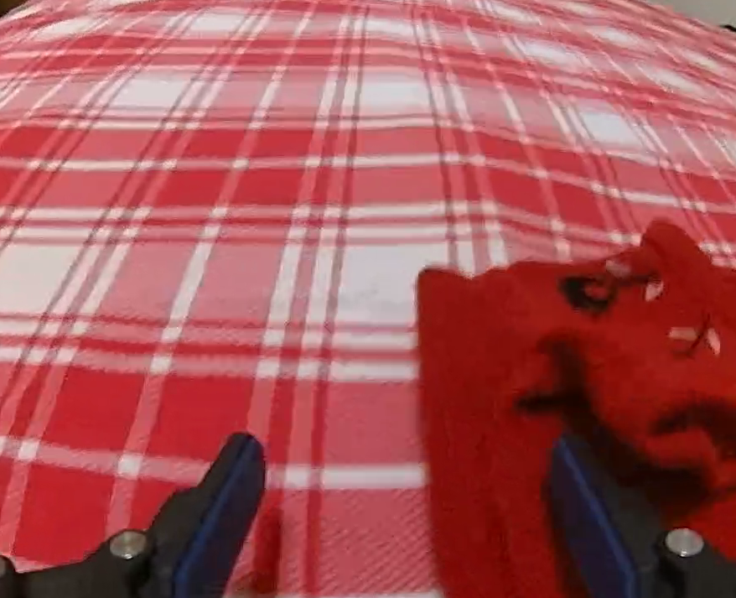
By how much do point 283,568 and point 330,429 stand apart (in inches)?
1.88

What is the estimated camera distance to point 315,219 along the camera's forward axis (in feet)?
0.750

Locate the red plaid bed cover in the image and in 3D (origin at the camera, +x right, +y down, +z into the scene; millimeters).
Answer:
(168, 241), at (-87, -25, 211)

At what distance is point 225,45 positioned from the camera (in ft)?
1.228

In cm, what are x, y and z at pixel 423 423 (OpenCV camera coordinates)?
(1.7, 3.8, 15.4)

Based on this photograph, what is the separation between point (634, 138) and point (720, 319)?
18.9cm

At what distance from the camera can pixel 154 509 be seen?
0.134 m

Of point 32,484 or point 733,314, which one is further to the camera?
point 733,314

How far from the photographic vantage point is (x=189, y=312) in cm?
18.7

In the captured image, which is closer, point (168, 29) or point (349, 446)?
point (349, 446)

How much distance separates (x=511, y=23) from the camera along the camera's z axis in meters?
0.514

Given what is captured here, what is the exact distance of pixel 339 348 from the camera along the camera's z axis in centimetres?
18.2

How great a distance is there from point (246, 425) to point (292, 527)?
0.122 ft

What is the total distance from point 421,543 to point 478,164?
20.2 centimetres

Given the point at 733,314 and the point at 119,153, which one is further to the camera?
the point at 119,153

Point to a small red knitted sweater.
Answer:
(712,408)

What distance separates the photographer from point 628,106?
382 millimetres

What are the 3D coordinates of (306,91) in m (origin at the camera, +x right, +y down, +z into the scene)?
(-0.042, -0.136, 0.318)

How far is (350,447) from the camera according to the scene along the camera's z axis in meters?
0.157
